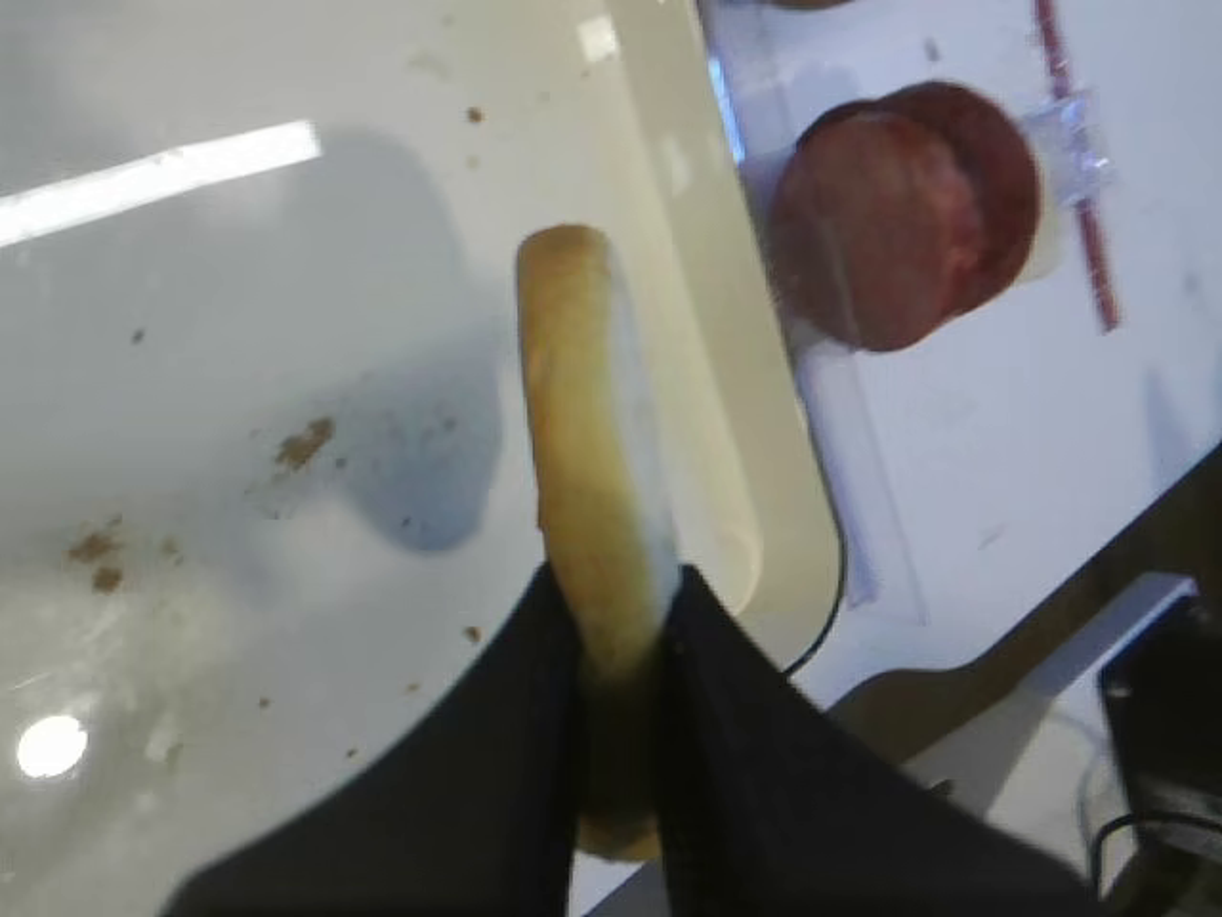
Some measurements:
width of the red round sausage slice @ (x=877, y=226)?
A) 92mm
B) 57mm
B
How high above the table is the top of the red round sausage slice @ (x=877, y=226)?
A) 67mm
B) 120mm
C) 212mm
A
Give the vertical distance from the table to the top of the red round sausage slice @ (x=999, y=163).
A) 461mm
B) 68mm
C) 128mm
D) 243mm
B
